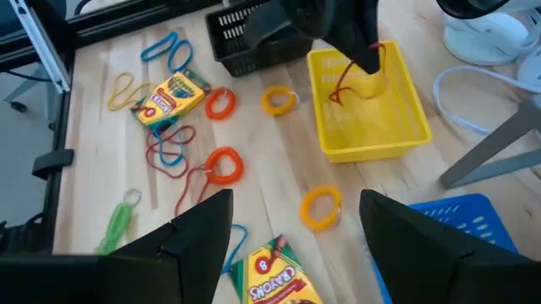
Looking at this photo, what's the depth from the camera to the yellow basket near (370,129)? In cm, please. 35.6 cm, roughly.
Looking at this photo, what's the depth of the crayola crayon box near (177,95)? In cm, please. 42.3 cm, roughly.
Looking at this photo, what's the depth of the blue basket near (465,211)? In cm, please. 25.7 cm, roughly.
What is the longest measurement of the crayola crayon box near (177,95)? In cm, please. around 11.4 cm
